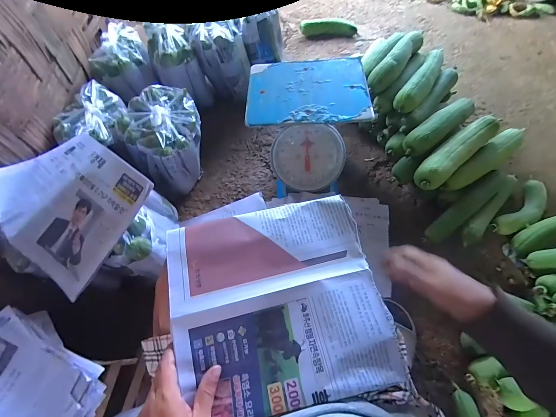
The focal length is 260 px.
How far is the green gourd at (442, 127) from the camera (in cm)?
71.8
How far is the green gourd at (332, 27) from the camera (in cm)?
125.1
